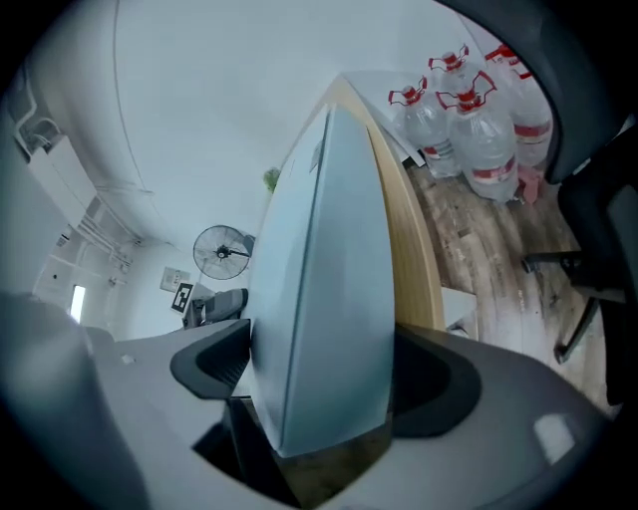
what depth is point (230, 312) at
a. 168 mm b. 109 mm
a. 168 mm

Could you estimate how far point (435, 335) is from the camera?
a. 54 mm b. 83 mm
a. 54 mm

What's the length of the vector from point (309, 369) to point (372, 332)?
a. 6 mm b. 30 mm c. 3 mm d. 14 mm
b. 30 mm

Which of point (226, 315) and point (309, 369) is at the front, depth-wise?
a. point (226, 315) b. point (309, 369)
b. point (309, 369)

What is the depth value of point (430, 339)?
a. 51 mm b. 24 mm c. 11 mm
a. 51 mm

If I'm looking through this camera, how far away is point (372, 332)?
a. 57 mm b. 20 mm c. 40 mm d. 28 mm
a. 57 mm

